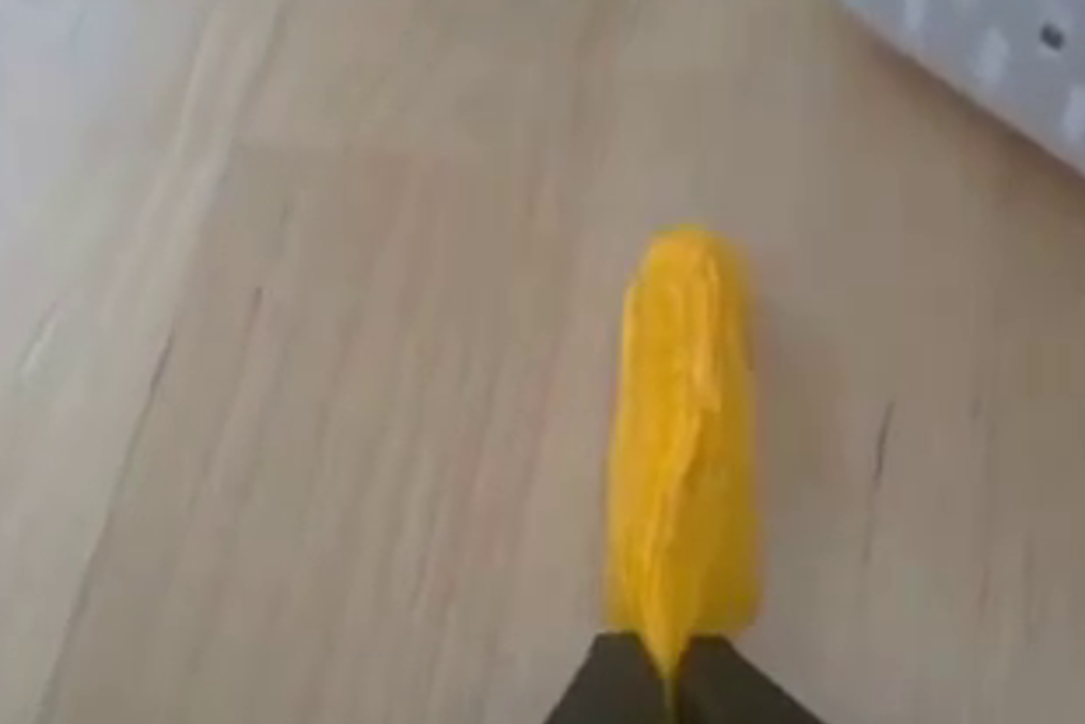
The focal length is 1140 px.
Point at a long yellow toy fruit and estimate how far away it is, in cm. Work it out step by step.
Pixel: (680, 466)
Edges: (610, 452), (750, 452)
Span in the image = 750 - 610 = 140 px
True span ~ 1.4 cm
Depth = focal length * true span / span in the image = 1140 * 1.4 / 140 = 11.4 cm
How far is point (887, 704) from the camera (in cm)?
10.6
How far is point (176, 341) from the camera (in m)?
0.130
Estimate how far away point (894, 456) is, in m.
0.114
